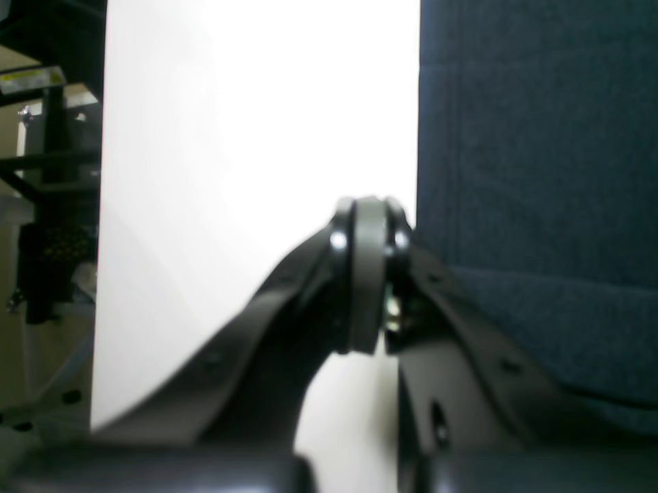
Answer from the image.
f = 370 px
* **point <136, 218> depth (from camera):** 275 millimetres.
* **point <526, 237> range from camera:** 158 millimetres.
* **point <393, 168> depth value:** 189 millimetres.
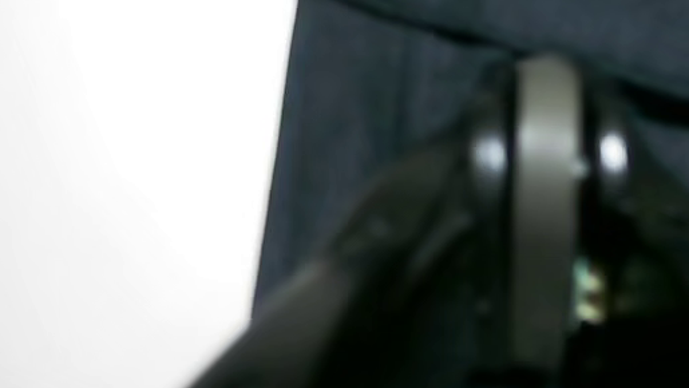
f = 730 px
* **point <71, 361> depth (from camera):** 128 millimetres.
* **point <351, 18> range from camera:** 129 millimetres.
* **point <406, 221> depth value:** 86 millimetres.
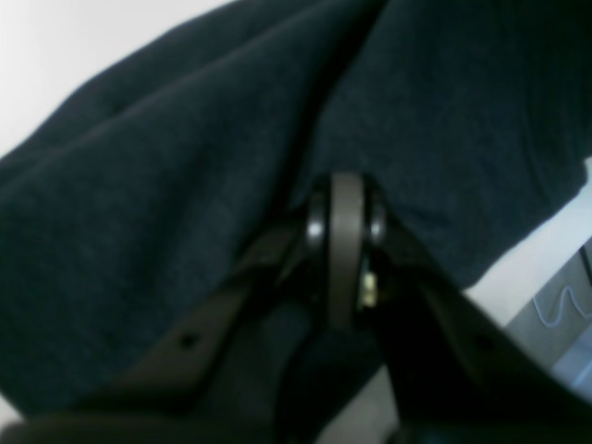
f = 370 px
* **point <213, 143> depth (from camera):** 121 millimetres.
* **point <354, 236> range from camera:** 93 millimetres.
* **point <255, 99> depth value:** 123 millimetres.
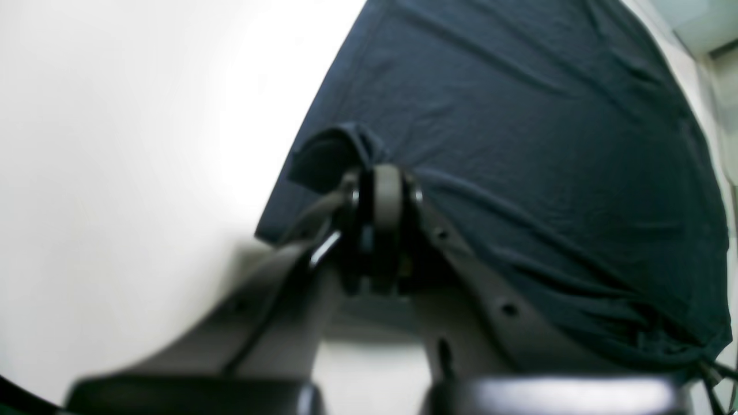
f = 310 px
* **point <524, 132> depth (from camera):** 328 millimetres.
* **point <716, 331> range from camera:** 430 millimetres.
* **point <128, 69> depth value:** 186 millimetres.
